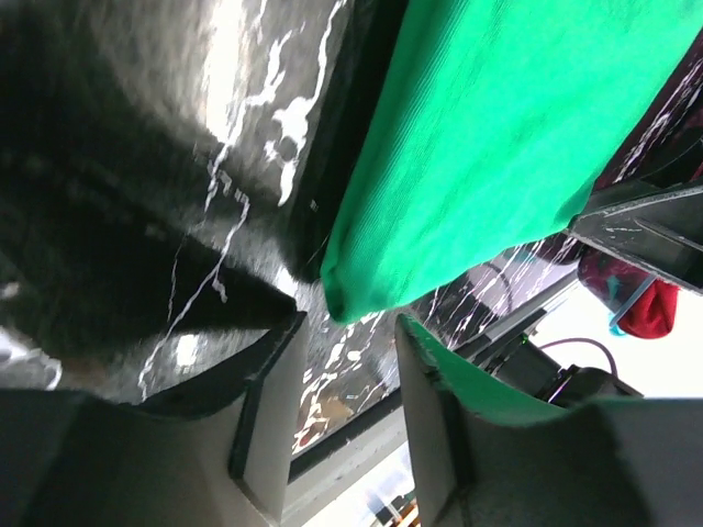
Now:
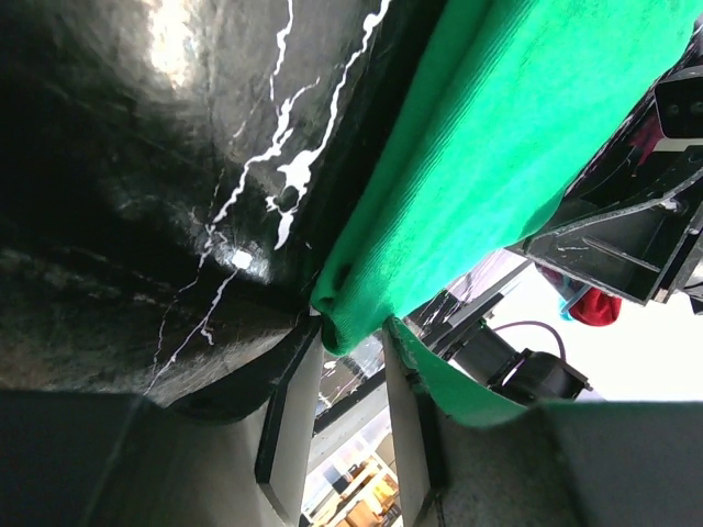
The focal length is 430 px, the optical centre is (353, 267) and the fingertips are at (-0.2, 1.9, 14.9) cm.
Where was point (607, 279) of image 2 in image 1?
[662, 264]
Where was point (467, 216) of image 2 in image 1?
[476, 188]
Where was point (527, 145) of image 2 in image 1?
[530, 117]
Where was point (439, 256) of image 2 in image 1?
[452, 231]
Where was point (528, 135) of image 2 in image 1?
[528, 103]
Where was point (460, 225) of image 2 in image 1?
[470, 198]
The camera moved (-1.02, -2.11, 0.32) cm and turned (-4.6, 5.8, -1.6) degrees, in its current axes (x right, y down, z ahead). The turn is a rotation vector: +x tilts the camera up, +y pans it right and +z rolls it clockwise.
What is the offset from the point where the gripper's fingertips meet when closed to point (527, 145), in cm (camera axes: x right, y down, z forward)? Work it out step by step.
In image 1: (530, 117)
Lens distortion: small
With the camera's turn undone = (530, 117) rotated by (4.6, -5.8, 1.6) degrees = (490, 88)
Shift in y = 88 − 145 = -57 px
Pixels from centre = 88 − 267 = -179 px
Depth = (focal length × move down − pixels from centre × move ahead) / shift = (430 × (-2.11) − (-179) × 0.32) / (-57) = (-907.3 − (-57.28)) / (-57) = -850.02 / (-57) = 14.9 cm
Right of the camera = (x − centre x) × depth / focal length = (527 − 353) × 14.9 / 430 = 6.0 cm
Down from the camera = (y − centre y) × depth / focal length = (145 − 267) × 14.9 / 430 = -4.2 cm
From the fingertips = (right, down, depth) − fingertips = (6.0, -4.2, 14.9) − (-0.2, 1.9, 14.9) = (6.2, -6.1, 0.0) cm
Between the fingers? no
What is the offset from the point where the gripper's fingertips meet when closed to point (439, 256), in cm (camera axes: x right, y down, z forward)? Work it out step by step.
In image 1: (452, 231)
Lens distortion: small
With the camera's turn undone = (452, 231) rotated by (4.6, -5.8, 1.6) degrees = (409, 199)
Shift in y = 199 − 256 = -57 px
Pixels from centre = 199 − 267 = -68 px
Depth = (focal length × move down − pixels from centre × move ahead) / shift = (430 × (-2.11) − (-68) × 0.32) / (-57) = (-907.3 − (-21.76)) / (-57) = -885.54 / (-57) = 15.5 cm
Right of the camera = (x − centre x) × depth / focal length = (439 − 353) × 15.5 / 430 = 3.1 cm
Down from the camera = (y − centre y) × depth / focal length = (256 − 267) × 15.5 / 430 = -0.4 cm
From the fingertips = (right, down, depth) − fingertips = (3.1, -0.4, 15.5) − (-0.2, 1.9, 14.9) = (3.3, -2.3, 0.6) cm
Between the fingers? no
